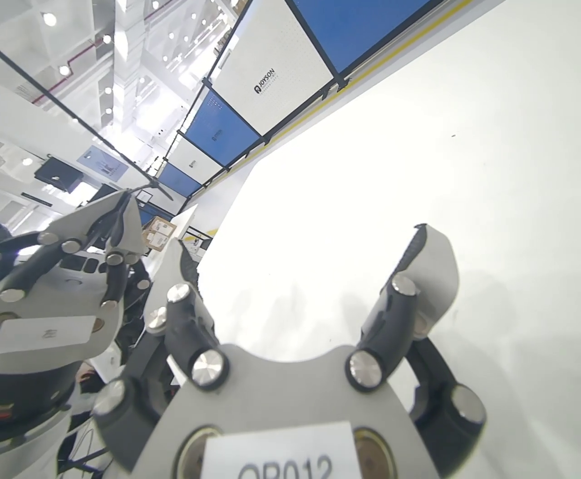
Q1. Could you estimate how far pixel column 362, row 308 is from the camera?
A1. Approx. 187 mm

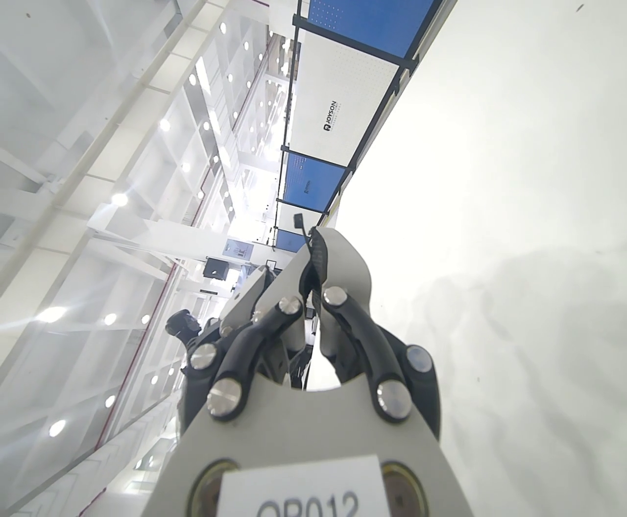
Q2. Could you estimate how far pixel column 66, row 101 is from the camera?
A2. Approx. 3425 mm

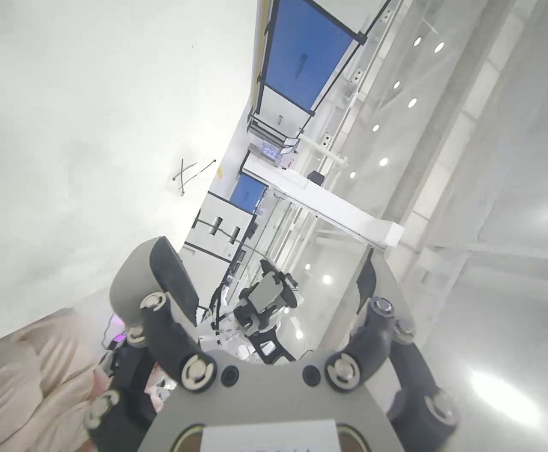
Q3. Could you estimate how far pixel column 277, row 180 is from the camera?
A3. Approx. 3890 mm

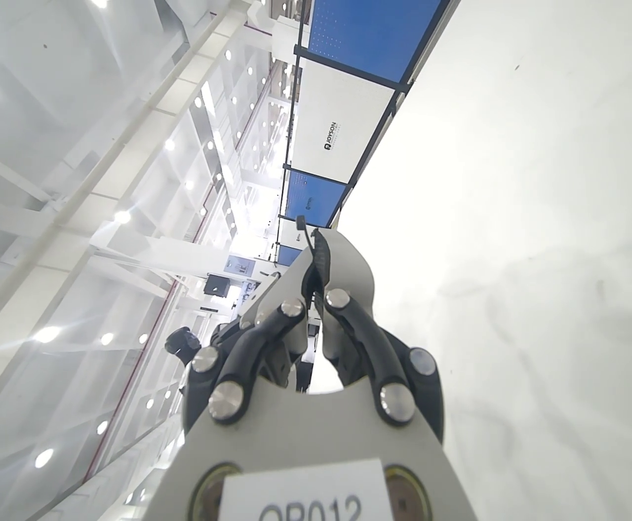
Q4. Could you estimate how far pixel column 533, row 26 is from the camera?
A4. Approx. 163 mm

